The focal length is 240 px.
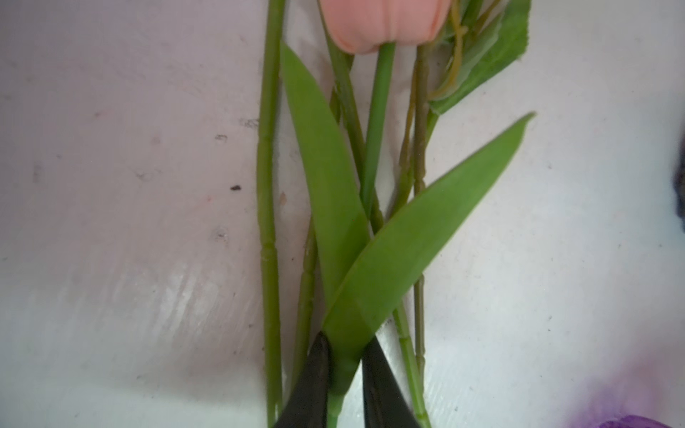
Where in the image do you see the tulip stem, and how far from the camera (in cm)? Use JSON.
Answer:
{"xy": [343, 371], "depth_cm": 7.7}

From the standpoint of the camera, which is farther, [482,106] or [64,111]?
[482,106]

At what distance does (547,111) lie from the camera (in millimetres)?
111

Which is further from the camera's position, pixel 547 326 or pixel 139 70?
pixel 547 326

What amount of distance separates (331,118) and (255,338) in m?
0.08

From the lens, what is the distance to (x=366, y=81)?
0.09 metres

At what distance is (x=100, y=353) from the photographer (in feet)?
0.26

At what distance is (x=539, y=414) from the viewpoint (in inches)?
5.33

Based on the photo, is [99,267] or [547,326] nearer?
[99,267]

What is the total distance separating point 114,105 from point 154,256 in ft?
0.15

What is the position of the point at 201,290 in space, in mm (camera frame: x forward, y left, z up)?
(86, 52, -27)

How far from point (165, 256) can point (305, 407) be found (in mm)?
64

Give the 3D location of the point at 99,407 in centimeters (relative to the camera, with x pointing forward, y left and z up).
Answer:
(8.2, 8.4, -6.3)

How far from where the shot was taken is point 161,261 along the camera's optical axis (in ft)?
0.27

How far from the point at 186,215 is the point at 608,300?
218mm

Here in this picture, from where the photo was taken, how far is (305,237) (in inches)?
3.66

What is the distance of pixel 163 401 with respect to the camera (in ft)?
0.29

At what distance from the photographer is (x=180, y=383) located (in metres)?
0.09
